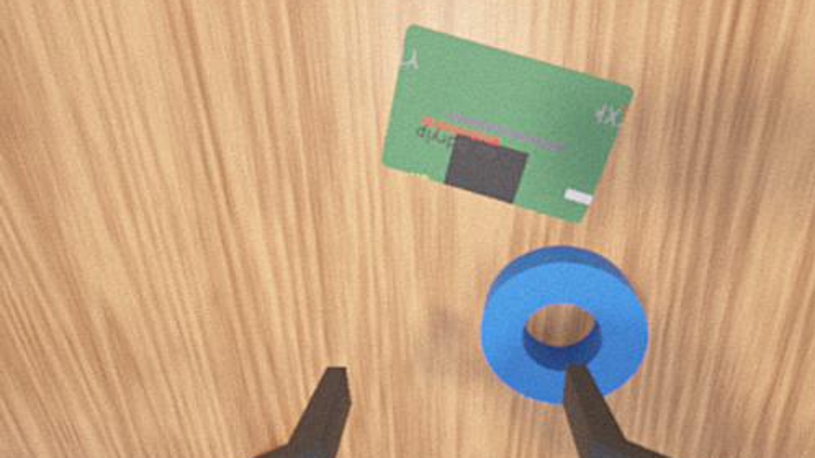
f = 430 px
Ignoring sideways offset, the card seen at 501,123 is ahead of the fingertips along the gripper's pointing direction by eight centimetres.
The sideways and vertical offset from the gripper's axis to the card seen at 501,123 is two centimetres right and six centimetres up.
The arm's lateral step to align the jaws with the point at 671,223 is nine centimetres right.
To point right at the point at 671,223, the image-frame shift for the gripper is up.
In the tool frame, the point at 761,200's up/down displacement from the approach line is three centimetres up.
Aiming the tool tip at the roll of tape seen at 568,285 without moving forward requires four centimetres right and zero centimetres up.
